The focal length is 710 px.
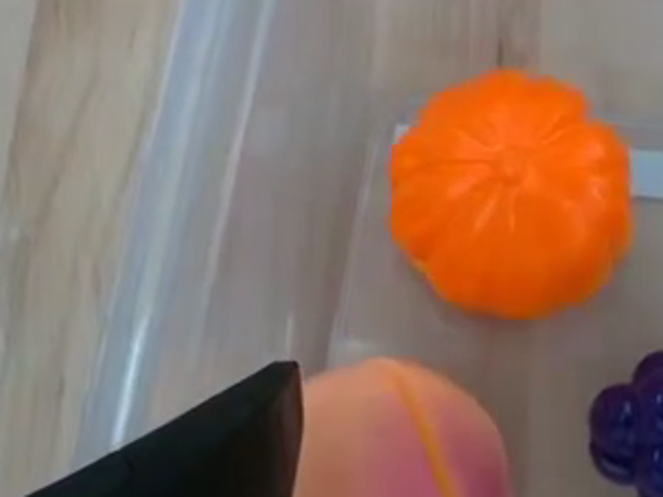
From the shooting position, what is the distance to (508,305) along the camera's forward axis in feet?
0.44

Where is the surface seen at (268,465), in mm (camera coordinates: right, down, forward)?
(-8, 28, 92)

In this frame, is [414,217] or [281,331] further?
[281,331]

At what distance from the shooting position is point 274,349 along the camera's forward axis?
17.0 cm

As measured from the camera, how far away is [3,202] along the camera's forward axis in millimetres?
186

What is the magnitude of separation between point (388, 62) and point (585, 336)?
0.280 feet

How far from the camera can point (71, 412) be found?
172 millimetres

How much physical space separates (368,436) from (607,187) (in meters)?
0.07

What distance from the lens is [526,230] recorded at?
130 millimetres

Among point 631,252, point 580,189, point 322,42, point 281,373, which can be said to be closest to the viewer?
point 281,373

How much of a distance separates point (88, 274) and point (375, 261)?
2.71 inches

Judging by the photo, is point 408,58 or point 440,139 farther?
point 408,58

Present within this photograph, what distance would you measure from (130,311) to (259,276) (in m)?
0.03

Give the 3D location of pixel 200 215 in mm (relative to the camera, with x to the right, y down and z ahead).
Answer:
(-31, -8, 180)

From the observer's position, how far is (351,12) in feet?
0.62

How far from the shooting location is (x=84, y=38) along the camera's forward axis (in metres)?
0.19

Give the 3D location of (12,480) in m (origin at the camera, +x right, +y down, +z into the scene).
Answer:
(-0.071, 0.053, 0.170)

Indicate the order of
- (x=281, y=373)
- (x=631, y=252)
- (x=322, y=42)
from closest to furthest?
(x=281, y=373)
(x=631, y=252)
(x=322, y=42)

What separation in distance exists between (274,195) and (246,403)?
9.4 centimetres

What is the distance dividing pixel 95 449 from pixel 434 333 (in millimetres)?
82

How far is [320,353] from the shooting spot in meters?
0.17

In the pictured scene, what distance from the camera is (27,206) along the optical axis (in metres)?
0.18

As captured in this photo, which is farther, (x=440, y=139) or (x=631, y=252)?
(x=631, y=252)
